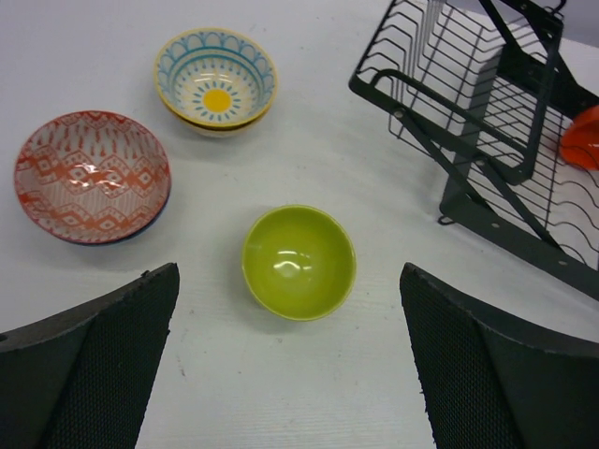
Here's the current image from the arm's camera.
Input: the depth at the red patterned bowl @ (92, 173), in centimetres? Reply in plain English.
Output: The red patterned bowl @ (92, 173) sits 34.8 centimetres from the camera.
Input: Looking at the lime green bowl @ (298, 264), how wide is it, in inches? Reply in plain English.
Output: Edge to edge, the lime green bowl @ (298, 264) spans 4.3 inches.
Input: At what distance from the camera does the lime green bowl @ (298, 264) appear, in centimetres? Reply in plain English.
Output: The lime green bowl @ (298, 264) lies at roughly 38.7 centimetres from the camera.
